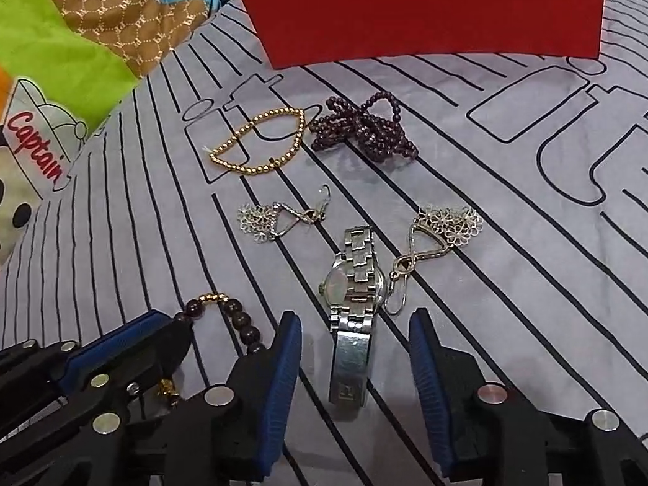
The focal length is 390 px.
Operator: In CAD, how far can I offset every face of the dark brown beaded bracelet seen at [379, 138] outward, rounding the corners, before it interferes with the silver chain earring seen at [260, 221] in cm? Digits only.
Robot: 2.1
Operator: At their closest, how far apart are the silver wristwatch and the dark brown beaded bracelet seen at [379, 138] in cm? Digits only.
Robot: 4.1
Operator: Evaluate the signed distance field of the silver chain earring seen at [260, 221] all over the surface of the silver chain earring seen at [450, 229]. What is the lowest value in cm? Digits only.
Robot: 4.0
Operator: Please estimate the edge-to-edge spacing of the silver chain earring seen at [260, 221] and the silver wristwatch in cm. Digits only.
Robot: 2.2
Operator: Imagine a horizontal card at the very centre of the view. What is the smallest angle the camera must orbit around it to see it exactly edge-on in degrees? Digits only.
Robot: 52
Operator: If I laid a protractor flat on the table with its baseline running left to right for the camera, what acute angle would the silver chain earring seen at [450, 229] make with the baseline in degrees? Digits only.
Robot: 35
